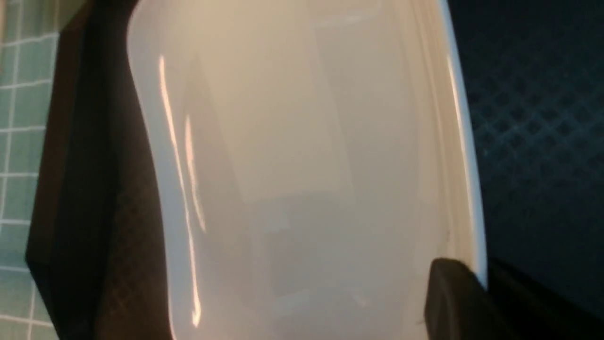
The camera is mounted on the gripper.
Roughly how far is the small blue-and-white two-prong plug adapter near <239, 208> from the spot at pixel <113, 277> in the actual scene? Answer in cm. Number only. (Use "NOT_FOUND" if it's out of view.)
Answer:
NOT_FOUND
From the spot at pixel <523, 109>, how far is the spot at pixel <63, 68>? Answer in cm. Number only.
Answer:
30.9
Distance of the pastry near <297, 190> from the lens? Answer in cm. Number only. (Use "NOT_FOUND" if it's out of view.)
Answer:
NOT_FOUND
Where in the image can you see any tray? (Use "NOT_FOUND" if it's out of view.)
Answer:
<533, 117>
